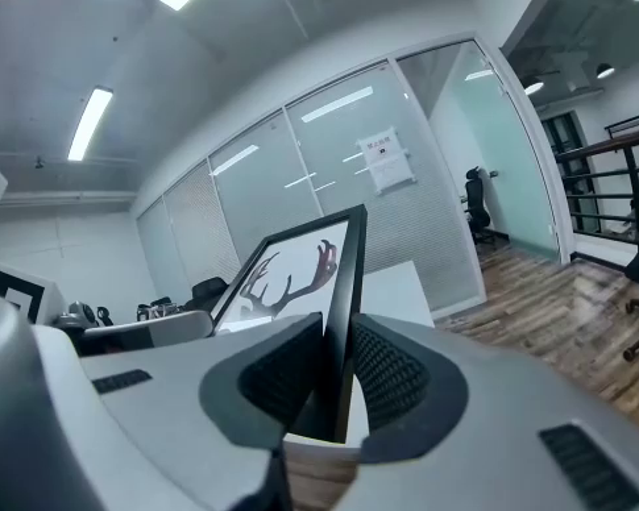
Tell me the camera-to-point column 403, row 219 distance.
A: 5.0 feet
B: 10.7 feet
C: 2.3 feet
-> A
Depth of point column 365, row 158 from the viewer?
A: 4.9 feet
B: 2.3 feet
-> A
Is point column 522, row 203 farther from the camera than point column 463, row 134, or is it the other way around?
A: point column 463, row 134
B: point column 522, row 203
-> A
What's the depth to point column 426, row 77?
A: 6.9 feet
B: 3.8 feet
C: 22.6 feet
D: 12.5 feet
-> B
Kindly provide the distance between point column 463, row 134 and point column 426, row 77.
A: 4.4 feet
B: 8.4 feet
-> A
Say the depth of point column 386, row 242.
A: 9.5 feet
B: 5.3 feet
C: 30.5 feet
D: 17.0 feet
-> B
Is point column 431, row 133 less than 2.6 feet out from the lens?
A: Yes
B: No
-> B
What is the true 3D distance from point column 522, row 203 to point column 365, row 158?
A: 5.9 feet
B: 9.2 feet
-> A
